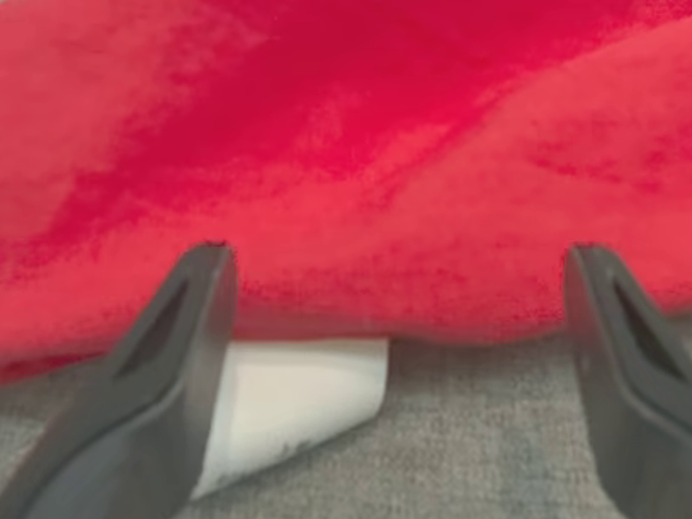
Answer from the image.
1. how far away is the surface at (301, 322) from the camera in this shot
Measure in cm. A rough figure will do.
12 centimetres
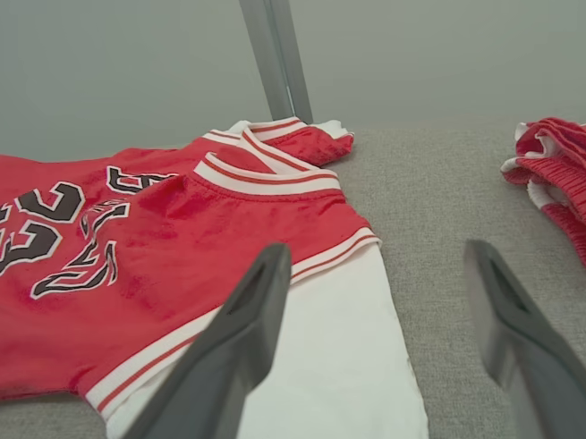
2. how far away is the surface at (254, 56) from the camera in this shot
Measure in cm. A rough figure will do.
76 centimetres
